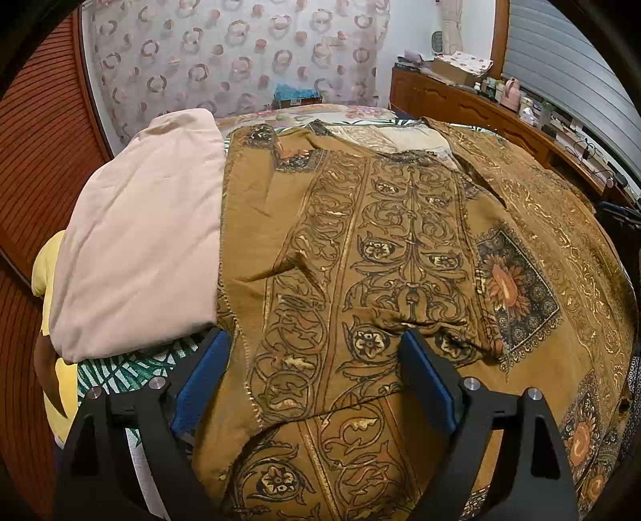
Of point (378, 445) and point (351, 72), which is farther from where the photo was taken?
point (351, 72)

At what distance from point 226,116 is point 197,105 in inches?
10.22

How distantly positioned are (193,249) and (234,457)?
0.368ft

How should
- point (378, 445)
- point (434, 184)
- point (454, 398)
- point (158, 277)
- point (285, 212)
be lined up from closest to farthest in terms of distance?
point (454, 398), point (378, 445), point (158, 277), point (285, 212), point (434, 184)

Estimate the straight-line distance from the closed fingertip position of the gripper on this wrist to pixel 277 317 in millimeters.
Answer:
28

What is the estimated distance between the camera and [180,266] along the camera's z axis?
0.125 metres

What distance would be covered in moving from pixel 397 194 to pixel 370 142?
0.103m

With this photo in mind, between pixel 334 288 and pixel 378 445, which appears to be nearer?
pixel 378 445

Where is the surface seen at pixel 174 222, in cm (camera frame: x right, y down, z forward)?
(-9.5, -3.1, 14.6)

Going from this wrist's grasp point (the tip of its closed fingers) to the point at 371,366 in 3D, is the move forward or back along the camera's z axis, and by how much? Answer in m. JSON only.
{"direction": "back", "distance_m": 0.023}

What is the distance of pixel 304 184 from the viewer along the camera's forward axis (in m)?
0.185

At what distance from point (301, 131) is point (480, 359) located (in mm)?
272

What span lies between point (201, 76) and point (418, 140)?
182.7 cm

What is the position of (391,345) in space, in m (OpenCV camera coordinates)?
(0.037, 0.038, 0.113)

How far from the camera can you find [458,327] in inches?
4.30

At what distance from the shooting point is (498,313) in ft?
0.362

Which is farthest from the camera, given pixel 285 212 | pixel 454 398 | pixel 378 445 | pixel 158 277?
pixel 285 212

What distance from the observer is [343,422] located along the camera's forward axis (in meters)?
0.094

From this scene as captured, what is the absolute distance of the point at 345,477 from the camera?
0.077 m

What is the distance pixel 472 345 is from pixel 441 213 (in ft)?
0.368

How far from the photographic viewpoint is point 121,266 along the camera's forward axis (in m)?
0.121

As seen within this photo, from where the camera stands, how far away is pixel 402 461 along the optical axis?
0.259 ft

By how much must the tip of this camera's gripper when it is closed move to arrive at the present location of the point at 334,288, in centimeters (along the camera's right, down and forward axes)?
(1.1, -2.4, 0.1)

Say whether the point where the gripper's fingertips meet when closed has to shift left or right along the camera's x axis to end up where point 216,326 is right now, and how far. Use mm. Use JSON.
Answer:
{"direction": "left", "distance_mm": 46}

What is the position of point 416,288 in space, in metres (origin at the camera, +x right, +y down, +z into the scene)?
(0.057, 0.011, 0.131)

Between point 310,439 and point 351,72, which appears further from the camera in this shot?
point 351,72

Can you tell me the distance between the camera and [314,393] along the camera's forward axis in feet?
0.326
